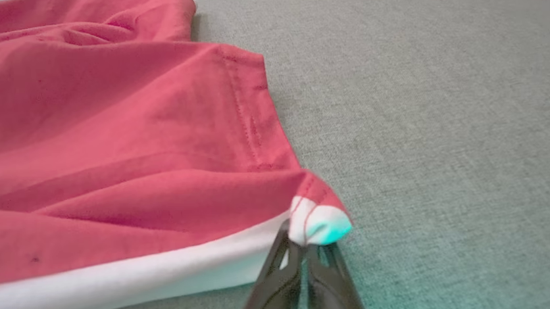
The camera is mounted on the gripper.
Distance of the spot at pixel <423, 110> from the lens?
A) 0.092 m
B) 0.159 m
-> B
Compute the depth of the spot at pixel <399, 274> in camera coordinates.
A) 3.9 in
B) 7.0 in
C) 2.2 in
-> A
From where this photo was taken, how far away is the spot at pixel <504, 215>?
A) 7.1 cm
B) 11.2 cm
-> B
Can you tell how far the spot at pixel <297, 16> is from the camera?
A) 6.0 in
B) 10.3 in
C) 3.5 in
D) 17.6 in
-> B
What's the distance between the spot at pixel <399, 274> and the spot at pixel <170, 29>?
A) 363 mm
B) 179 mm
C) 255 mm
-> B
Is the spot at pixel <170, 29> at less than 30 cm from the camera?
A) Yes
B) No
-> A
